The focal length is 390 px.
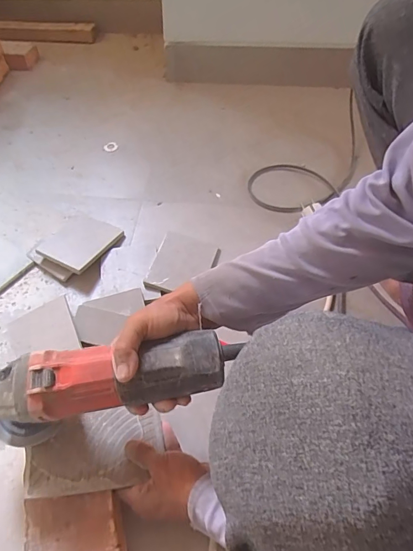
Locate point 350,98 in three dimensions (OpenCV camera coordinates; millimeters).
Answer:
(319, -398, 894)

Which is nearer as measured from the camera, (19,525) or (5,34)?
(19,525)

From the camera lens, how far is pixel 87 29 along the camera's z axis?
1.050m

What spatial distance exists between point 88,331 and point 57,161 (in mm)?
402

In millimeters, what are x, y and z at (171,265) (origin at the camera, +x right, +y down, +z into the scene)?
(-58, -17, 635)

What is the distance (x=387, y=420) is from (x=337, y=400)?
17 millimetres

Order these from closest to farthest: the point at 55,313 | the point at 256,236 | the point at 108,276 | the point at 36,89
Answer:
the point at 55,313
the point at 108,276
the point at 256,236
the point at 36,89

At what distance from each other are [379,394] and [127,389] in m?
0.265

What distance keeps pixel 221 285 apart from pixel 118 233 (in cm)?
33.4

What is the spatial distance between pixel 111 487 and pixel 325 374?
36.1cm

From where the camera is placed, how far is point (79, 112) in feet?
2.940

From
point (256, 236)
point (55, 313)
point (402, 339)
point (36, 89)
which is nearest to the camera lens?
point (402, 339)

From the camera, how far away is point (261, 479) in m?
0.158

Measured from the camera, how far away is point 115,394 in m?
0.371

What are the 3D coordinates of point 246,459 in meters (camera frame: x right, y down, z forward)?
(0.016, 0.074, 0.165)

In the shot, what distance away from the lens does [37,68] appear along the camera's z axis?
95.8 centimetres

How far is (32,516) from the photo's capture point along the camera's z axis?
41.1cm

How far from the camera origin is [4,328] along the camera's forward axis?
22.65 inches

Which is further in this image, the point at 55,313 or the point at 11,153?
the point at 11,153

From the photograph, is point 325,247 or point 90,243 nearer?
point 325,247

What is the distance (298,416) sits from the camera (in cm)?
15.3

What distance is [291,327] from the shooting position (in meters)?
0.179

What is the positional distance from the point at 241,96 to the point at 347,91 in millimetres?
249
